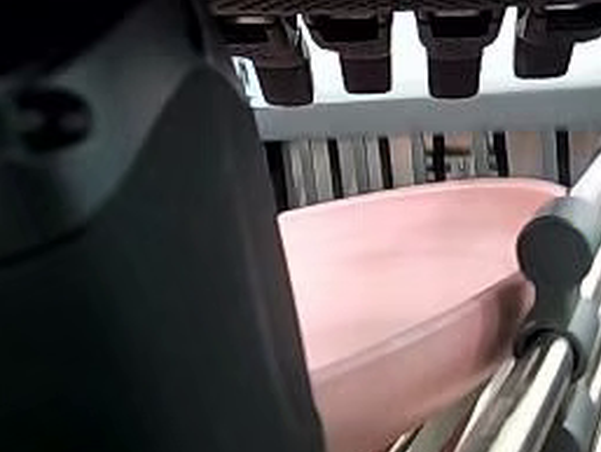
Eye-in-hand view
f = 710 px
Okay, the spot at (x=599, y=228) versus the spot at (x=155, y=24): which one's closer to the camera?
The spot at (x=155, y=24).

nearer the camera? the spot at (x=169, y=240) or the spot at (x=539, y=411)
The spot at (x=169, y=240).

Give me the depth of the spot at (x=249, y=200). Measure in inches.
2.4 in.

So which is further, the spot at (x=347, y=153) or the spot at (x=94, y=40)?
The spot at (x=347, y=153).

